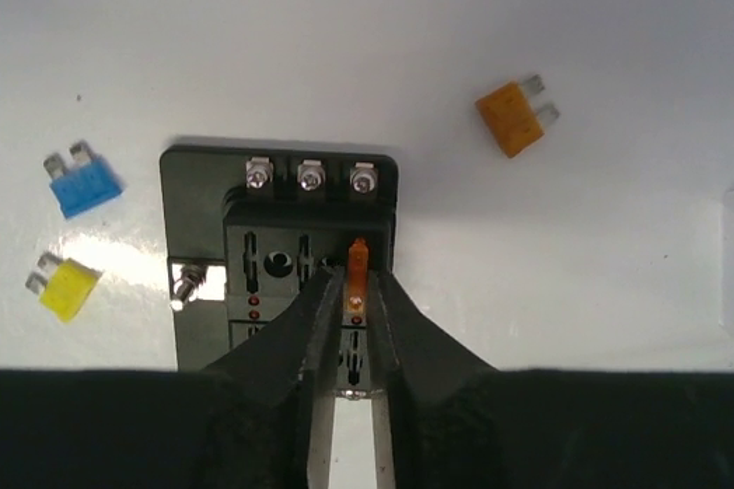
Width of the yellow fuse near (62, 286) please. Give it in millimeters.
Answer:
19
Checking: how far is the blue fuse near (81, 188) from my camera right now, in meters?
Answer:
0.167
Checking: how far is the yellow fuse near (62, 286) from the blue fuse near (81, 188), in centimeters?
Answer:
3.6
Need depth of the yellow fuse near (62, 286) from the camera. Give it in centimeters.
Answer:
17.9
